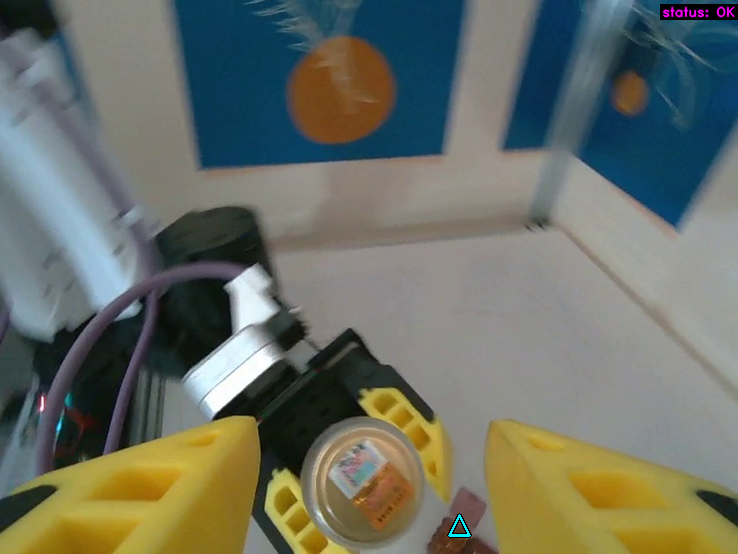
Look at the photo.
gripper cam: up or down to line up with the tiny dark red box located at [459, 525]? down
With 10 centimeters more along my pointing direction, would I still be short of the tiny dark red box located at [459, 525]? yes
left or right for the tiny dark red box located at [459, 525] right
